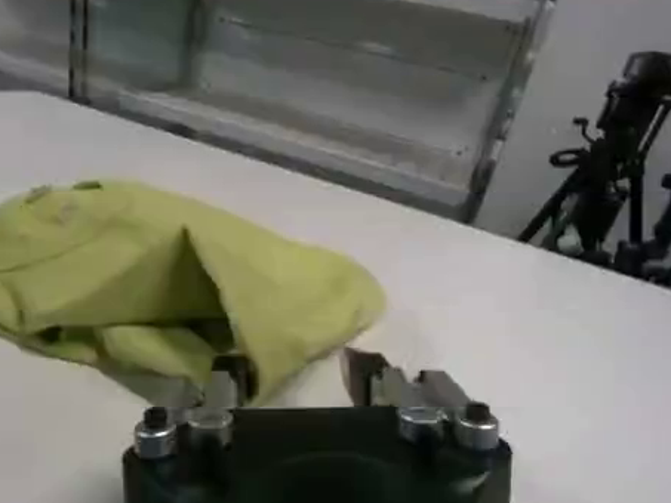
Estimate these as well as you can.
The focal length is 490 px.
est. distance the cloth at pixel (128,283) to the surface at (25,491) - 11 cm
the cloth at pixel (128,283) z distance from camera - 26 cm
sensor-to-surface at (212,153) distance - 66 cm
the surface at (483,222) camera depth - 155 cm
the surface at (652,241) to the surface at (483,222) straight line - 50 cm
camera range to the surface at (25,491) - 17 cm
